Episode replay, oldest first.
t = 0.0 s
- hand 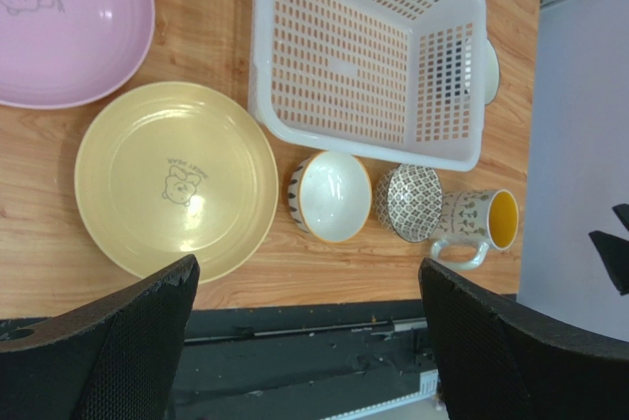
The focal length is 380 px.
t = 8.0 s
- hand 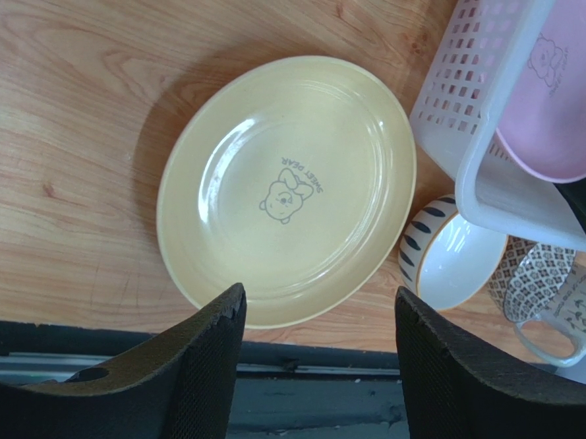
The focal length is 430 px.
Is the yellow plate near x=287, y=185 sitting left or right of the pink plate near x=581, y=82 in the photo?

Left.

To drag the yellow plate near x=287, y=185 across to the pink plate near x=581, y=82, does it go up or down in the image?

Up.

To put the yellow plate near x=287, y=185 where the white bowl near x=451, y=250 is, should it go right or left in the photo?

Right.

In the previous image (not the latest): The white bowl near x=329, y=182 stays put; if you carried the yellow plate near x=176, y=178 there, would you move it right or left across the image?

Right.

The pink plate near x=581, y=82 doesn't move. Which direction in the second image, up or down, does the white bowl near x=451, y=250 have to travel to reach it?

Up.

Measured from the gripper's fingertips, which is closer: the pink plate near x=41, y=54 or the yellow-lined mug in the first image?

The pink plate.

